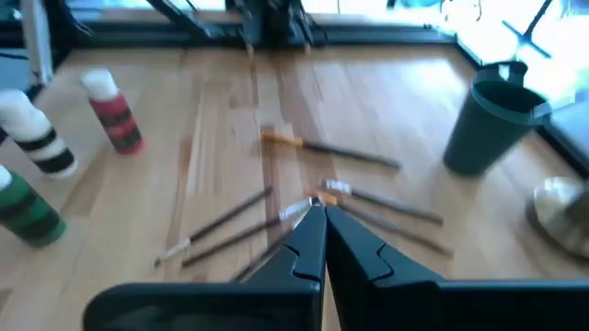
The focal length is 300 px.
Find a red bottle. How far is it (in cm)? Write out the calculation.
Position in the image: (105, 96)
Edge pixels: (90, 69), (135, 152)
Apparent size = √((135 − 90)² + (152 − 69)²) = 94 px
Real size ≈ 10.2 cm
Distance = focal length × real size ÷ apparent size = 300 × 10.2 ÷ 94 = 32.6 cm
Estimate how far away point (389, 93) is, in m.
0.488
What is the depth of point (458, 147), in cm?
35.5
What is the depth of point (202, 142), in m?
0.386
